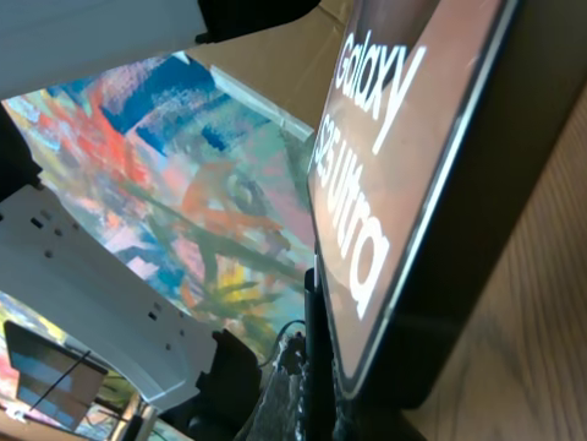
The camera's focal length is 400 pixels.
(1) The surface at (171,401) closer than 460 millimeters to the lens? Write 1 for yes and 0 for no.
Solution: 1
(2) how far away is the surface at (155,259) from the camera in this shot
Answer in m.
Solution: 1.212 meters
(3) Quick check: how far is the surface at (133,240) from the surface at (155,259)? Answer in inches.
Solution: 3.3 inches
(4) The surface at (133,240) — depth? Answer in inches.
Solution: 46.3 inches
